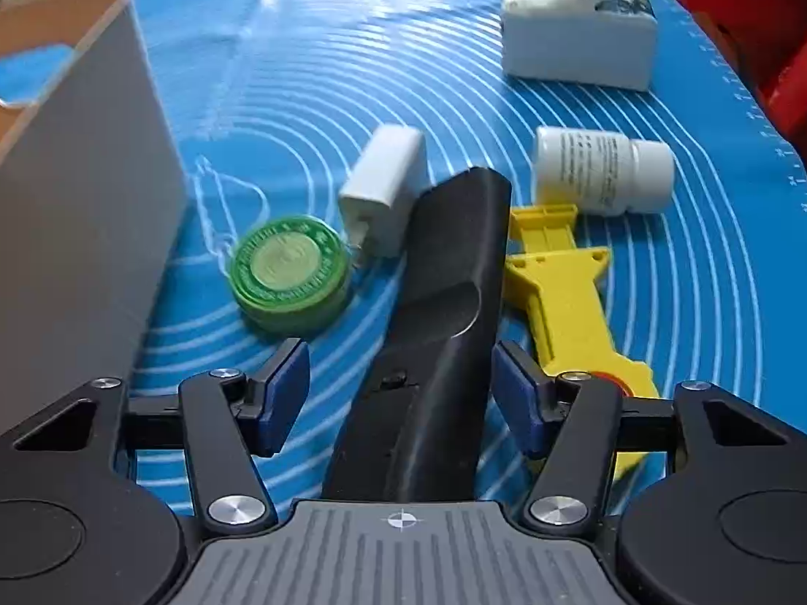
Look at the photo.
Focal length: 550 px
Between the tissue box @ (579,27) and the white pill bottle @ (605,169), the one more in the foreground is the white pill bottle.
The green round tin @ (291,272) has a depth from the camera of 8 inches.
